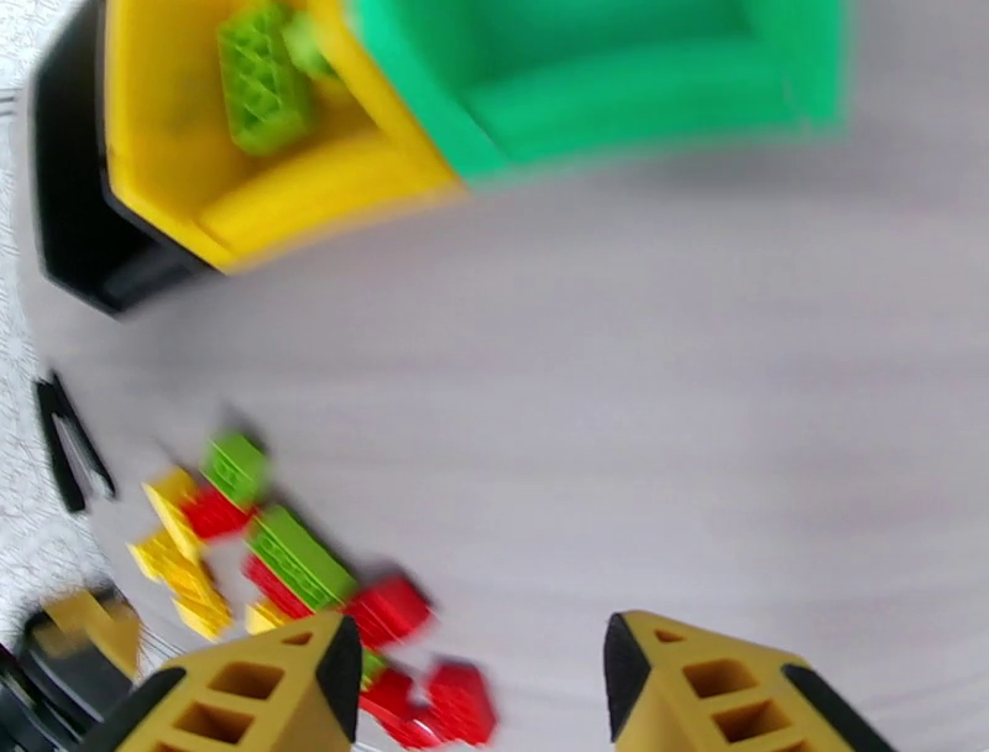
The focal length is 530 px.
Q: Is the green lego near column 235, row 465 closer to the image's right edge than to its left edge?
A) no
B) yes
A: A)
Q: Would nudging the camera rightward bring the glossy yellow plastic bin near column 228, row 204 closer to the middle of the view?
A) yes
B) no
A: B)
